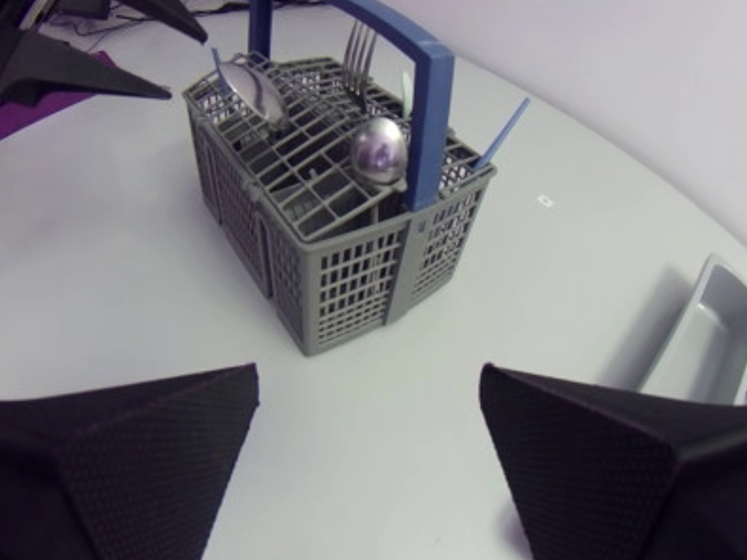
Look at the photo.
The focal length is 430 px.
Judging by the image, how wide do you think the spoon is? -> 1.1 inches
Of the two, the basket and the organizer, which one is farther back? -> the organizer
